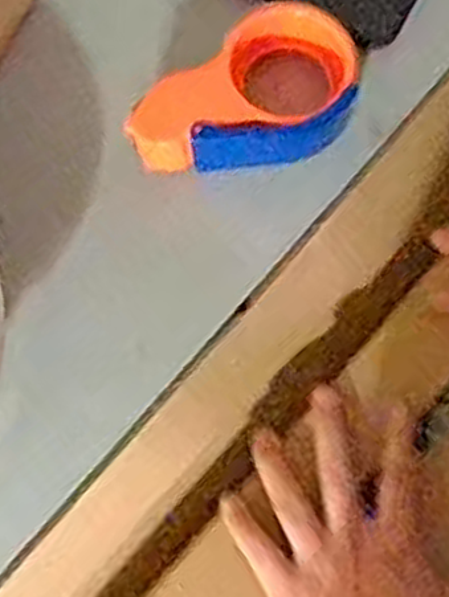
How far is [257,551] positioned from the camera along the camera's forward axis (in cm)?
54.7

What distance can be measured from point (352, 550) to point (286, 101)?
0.838 ft

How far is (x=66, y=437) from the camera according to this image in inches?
22.85

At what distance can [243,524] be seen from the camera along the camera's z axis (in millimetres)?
553

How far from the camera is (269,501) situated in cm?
55.6

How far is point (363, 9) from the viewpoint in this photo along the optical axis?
60.0cm

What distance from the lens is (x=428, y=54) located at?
0.605 metres

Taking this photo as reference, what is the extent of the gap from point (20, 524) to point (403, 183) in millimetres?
309

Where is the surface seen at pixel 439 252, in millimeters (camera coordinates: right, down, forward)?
(135, -30, 584)

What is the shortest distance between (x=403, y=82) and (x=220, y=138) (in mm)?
148

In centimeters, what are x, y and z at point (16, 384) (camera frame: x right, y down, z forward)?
(-12.4, 4.9, 57.6)

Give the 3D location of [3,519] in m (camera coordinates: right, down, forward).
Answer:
(-0.127, 0.124, 0.570)

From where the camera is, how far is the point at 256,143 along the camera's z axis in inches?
21.39

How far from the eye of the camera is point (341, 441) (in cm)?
55.7

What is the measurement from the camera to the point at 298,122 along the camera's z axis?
541 mm
